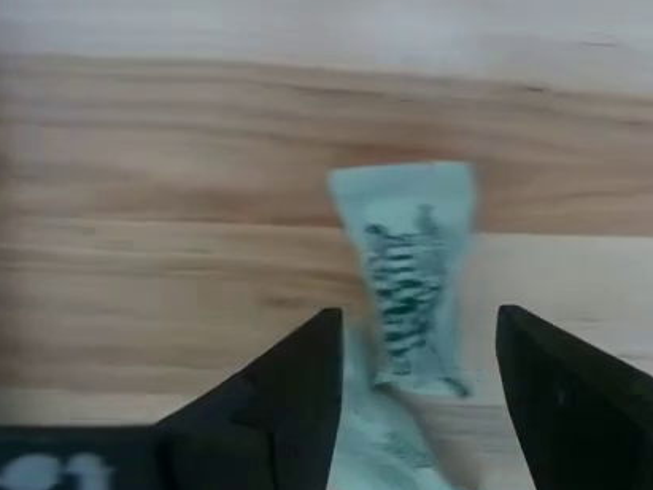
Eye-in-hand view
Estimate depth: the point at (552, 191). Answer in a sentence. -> The camera is separated from the point at (552, 191) by 112 millimetres.
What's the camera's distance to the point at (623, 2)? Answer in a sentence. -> The z-distance from the camera to the point at (623, 2) is 101 millimetres.
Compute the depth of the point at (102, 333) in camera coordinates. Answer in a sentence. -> The z-distance from the camera to the point at (102, 333) is 130 millimetres.
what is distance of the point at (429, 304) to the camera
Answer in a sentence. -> The depth at the point at (429, 304) is 111 millimetres.
